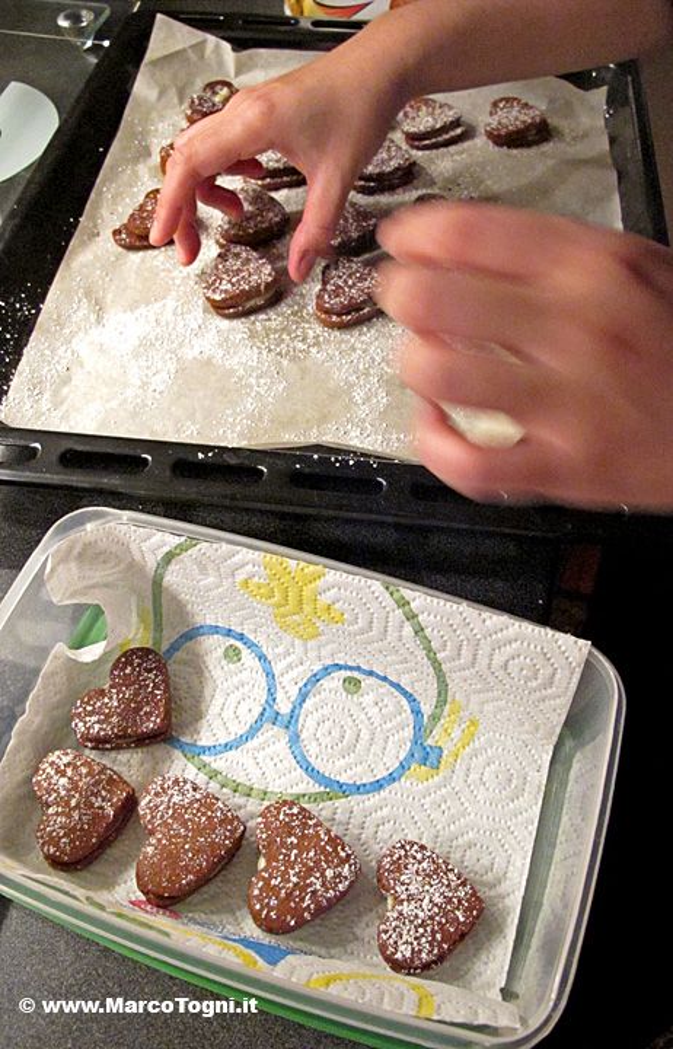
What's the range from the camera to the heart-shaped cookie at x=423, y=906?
Depth: 0.516 metres.
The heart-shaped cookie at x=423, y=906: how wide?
About 0.048 metres across.
